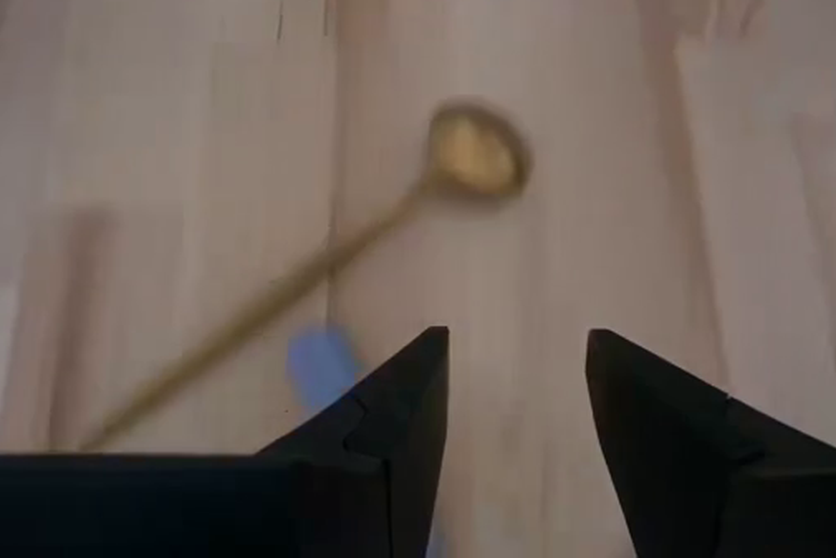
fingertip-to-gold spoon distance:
9cm
